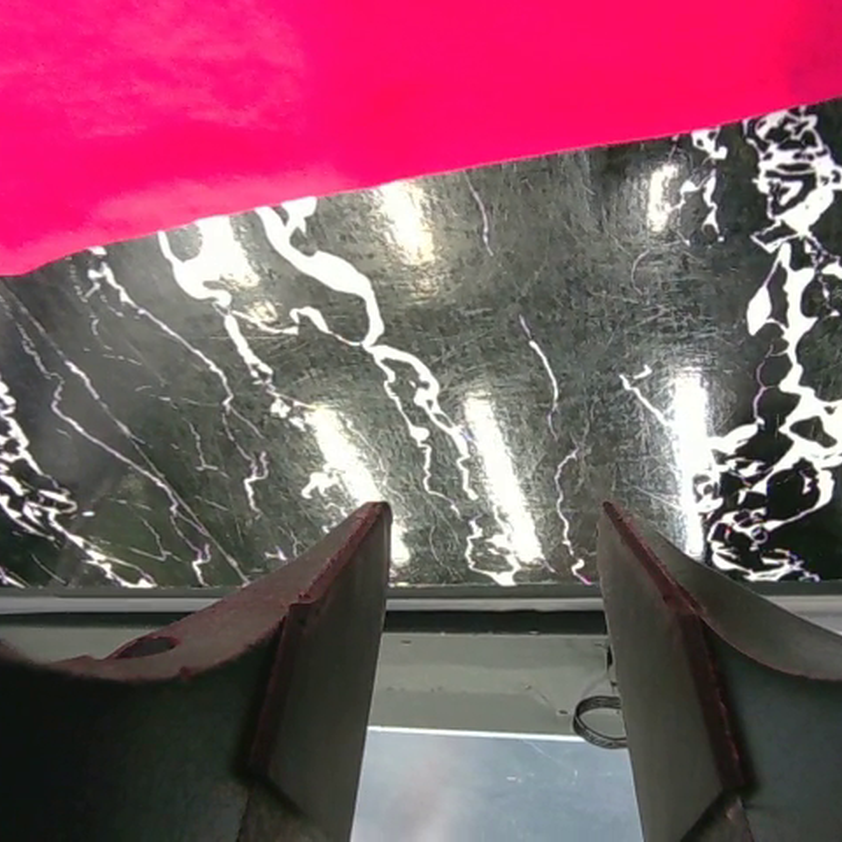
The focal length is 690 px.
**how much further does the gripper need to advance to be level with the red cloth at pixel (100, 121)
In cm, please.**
~9.5 centimetres

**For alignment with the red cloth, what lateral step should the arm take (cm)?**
left 10.3 centimetres

